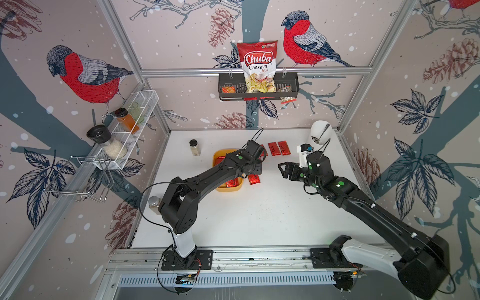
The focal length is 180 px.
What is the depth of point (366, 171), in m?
1.028
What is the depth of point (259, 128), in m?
1.265
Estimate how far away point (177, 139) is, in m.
1.221
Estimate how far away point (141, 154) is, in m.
0.968
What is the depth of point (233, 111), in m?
1.186
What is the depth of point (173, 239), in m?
0.555
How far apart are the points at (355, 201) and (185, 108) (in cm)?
103.0
